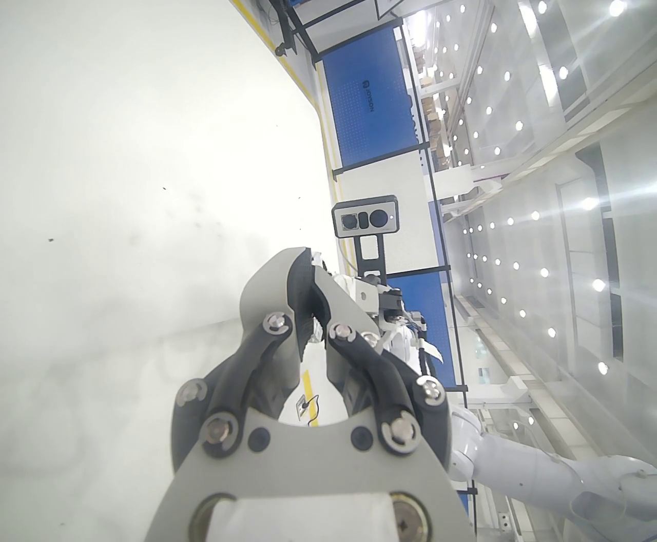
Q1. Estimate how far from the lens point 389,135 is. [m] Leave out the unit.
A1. 2.719

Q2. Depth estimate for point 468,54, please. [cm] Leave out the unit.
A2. 422.1

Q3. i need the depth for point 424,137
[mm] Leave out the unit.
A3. 2626

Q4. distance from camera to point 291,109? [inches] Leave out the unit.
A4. 19.4

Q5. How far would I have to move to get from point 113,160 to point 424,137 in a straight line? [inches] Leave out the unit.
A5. 122.2

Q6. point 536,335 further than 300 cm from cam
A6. yes

